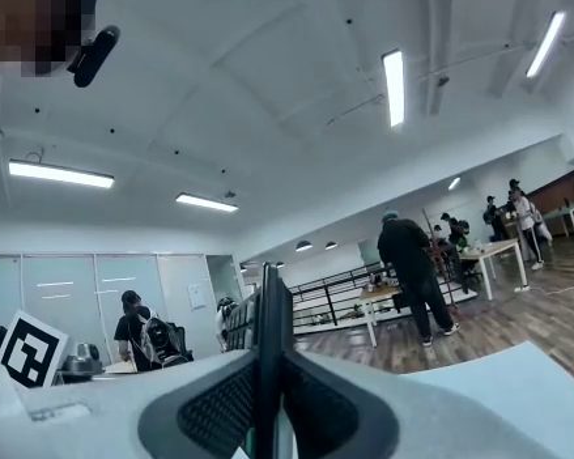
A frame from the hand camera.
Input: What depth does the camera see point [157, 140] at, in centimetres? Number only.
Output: 242.2
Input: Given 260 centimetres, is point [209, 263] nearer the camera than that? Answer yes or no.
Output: No
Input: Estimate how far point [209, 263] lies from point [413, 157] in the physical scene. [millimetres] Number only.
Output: 4642
